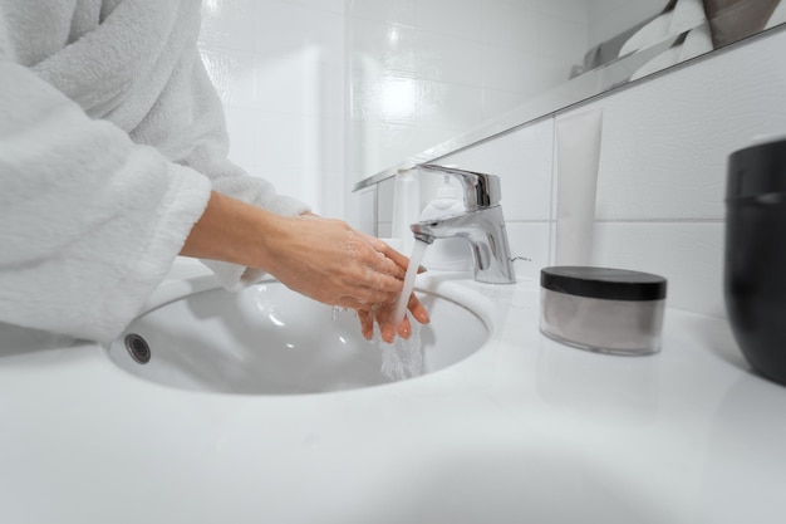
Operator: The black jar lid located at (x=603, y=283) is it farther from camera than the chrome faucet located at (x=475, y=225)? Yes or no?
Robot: no
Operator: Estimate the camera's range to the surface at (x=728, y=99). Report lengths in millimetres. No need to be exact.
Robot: Along the camera's viewing axis, the surface at (x=728, y=99) is 309 mm out.
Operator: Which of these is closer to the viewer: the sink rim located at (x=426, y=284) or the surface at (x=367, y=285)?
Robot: In the comparison between the sink rim located at (x=426, y=284) and the surface at (x=367, y=285), the closer to the camera is the surface at (x=367, y=285).
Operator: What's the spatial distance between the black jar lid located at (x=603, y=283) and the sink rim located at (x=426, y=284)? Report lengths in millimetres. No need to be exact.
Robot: As the crow flies, the black jar lid located at (x=603, y=283) to the sink rim located at (x=426, y=284) is 230 mm.
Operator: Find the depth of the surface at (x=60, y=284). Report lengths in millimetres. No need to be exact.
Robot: Looking through the camera, the surface at (x=60, y=284) is about 237 mm away.
